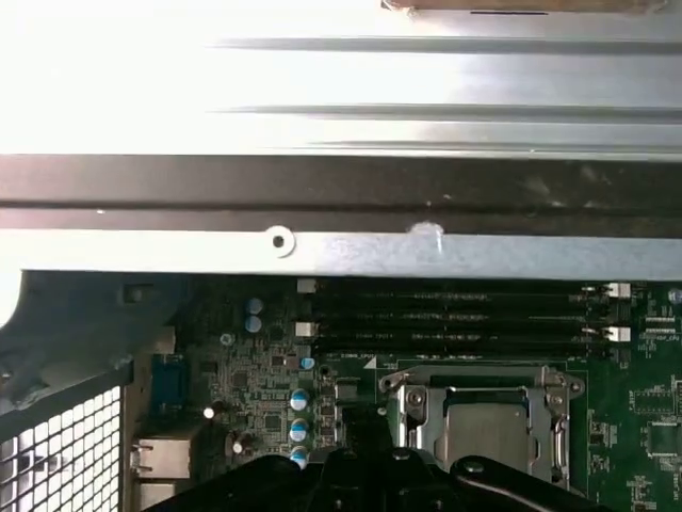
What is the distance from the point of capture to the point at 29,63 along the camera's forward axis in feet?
0.793

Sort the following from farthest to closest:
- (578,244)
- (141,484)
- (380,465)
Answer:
(141,484) → (380,465) → (578,244)

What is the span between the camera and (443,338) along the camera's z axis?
0.211 m

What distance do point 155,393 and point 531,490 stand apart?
169 mm

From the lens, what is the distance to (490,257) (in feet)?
0.215

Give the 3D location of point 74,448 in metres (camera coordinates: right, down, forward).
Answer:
(-0.092, 0.065, 0.145)

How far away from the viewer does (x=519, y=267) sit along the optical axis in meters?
0.066

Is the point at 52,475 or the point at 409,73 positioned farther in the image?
the point at 409,73

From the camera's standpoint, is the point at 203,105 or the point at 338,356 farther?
the point at 203,105

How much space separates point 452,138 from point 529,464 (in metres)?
0.175

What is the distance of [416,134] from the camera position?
0.791 ft

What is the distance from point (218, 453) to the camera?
21.1 centimetres

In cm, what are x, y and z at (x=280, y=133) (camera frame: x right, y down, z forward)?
(-3.3, -7.2, 24.1)

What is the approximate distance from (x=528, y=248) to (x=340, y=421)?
164 millimetres

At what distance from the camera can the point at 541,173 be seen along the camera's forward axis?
6.4 centimetres

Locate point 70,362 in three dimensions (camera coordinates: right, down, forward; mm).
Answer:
(-71, 27, 111)

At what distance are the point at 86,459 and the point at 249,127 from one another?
178 millimetres

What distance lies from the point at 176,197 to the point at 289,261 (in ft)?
0.067

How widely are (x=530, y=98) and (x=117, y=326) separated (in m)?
0.239

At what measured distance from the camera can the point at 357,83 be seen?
0.792 ft

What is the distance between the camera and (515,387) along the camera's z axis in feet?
0.672

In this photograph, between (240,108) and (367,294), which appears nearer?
(367,294)

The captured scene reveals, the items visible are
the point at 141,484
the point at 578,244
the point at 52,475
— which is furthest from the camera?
the point at 141,484
